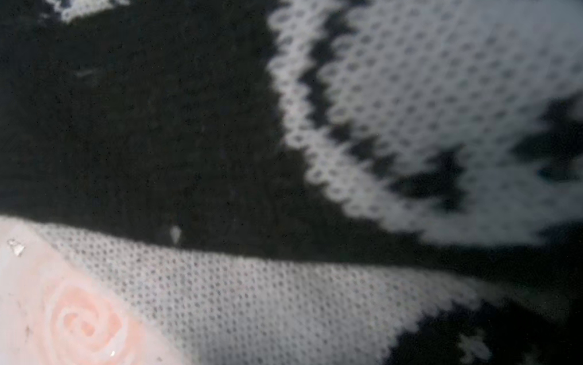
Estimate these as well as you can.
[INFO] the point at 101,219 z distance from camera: 0.106 meters
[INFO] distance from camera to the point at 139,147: 0.102 meters
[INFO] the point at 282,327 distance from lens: 0.104 meters
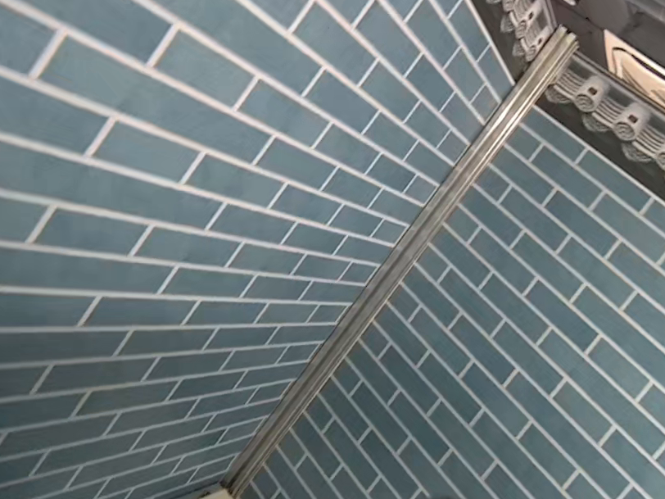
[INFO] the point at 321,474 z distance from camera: 1.000 meters
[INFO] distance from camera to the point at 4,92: 0.400 meters
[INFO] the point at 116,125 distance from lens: 0.463 meters
